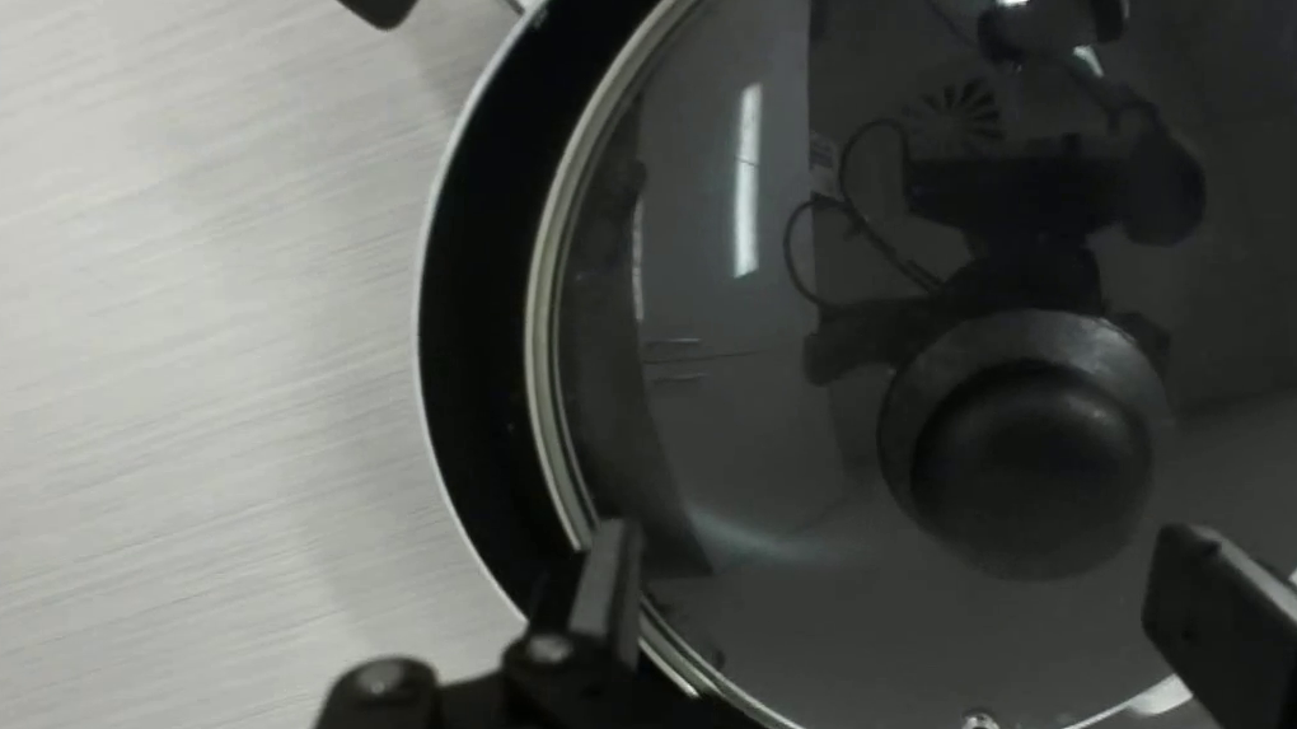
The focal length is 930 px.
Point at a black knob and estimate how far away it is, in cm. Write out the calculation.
Position in the image: (1033, 462)
Opposite edges: (939, 409), (1129, 536)
Apparent size = √((1129 − 939)² + (536 − 409)²) = 229 px
True size ≈ 4.4 cm
Depth = focal length × true size / apparent size = 930 × 4.4 / 229 = 17.9 cm
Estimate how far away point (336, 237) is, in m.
0.310
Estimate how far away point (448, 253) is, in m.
0.215
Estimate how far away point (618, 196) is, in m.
0.228
